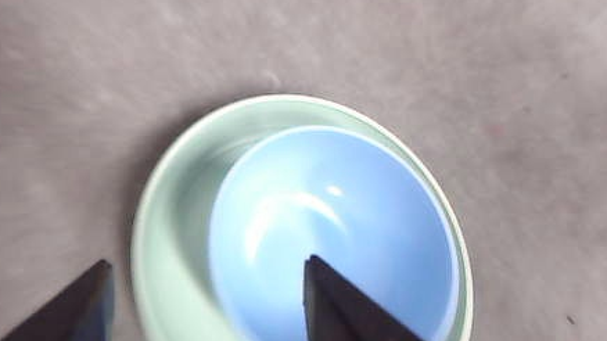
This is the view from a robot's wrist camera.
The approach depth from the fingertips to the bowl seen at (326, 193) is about 24.2 cm.
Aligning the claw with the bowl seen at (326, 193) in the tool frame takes 7.0 cm right and 10.3 cm down.
